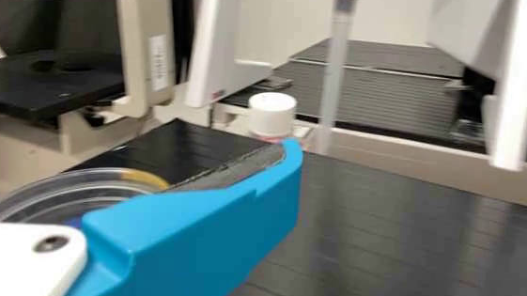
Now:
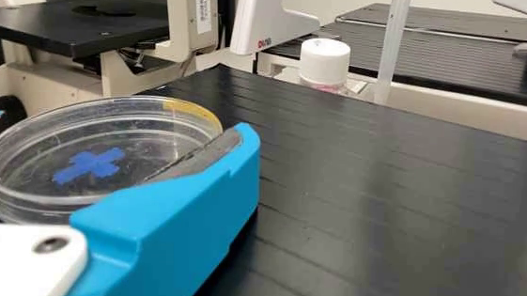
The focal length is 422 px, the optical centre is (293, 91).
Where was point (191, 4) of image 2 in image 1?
[147, 64]
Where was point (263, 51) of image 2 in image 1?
[218, 101]
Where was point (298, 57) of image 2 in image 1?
[249, 107]
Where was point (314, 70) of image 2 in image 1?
[262, 123]
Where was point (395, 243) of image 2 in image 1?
[321, 288]
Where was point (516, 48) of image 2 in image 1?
[447, 85]
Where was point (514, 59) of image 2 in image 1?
[445, 97]
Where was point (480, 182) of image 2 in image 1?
[396, 226]
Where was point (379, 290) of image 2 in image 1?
out of view
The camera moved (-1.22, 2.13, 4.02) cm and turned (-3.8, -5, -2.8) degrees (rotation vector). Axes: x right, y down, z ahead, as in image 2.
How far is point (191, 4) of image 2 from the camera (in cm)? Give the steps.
Match in image 1: (147, 64)
Lens distortion: small
With the camera's turn undone = (147, 64) rotated by (3.8, 5, 2.8) degrees = (188, 31)
Shift in y = 31 - 4 = 27 px
Pixels from centre = 31 - 91 = -60 px
Depth = (focal length * move down - pixels from centre * move ahead) / shift = (422 * 2.13 - (-60) * 4.02) / 27 = (898.86 - (-241.2)) / 27 = 1140.06 / 27 = 42.2 cm
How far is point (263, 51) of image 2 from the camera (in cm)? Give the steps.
Match in image 1: (218, 101)
Lens distortion: small
With the camera's turn undone = (218, 101) rotated by (3.8, 5, 2.8) degrees = (256, 70)
Shift in y = 70 - 51 = 19 px
Pixels from centre = 70 - 91 = -21 px
Depth = (focal length * move down - pixels from centre * move ahead) / shift = (422 * 2.13 - (-21) * 4.02) / 19 = (898.86 - (-84.42)) / 19 = 983.28 / 19 = 51.8 cm
